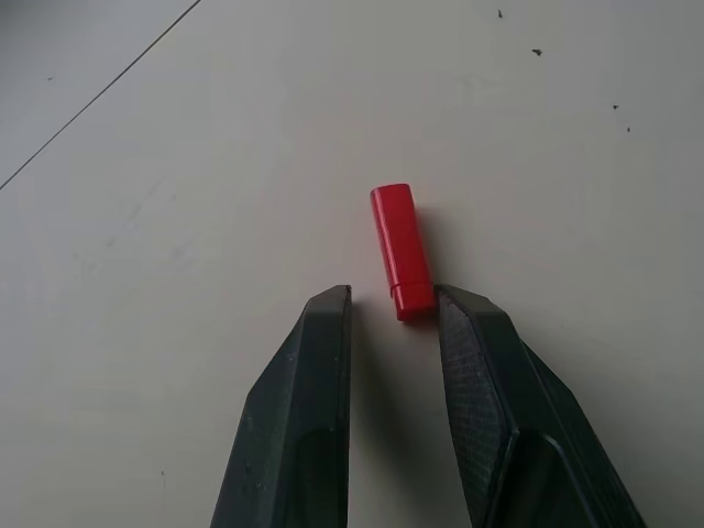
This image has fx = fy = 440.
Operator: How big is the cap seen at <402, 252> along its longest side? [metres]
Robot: 0.032 metres
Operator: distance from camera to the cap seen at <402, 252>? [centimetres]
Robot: 9.8 centimetres
